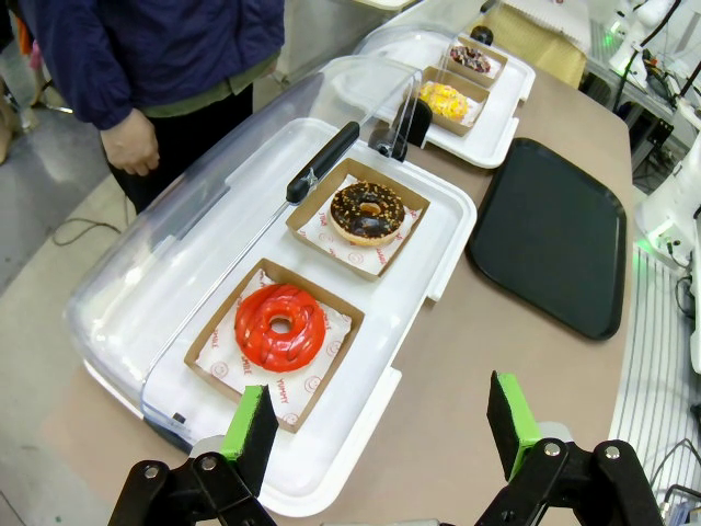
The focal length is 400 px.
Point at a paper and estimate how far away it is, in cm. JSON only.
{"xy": [370, 260], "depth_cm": 47.7}
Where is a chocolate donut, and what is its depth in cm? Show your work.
Location: (366, 208)
Opposite edges: (331, 213), (404, 213)
Apparent span = 404 - 331 = 73 px
True span ~ 9.2 cm
Distance from the camera = focal length * true span / apparent span = 400 * 9.2 / 73 = 50.4 cm
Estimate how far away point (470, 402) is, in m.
0.411
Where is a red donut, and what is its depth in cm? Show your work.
Location: (276, 351)
Opposite edges: (239, 307), (320, 348)
Apparent span = sqrt((320 - 239)**2 + (348 - 307)**2) = 91 px
True span ~ 9.1 cm
Distance from the camera = focal length * true span / apparent span = 400 * 9.1 / 91 = 40.0 cm
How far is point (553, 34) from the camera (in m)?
1.435
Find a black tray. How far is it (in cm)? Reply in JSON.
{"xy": [549, 236], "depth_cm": 55.5}
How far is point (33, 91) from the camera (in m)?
1.854
